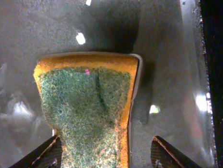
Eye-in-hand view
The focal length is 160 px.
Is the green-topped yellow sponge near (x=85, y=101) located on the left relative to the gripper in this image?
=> Yes
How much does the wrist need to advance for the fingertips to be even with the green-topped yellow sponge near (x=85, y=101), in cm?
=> 0.6
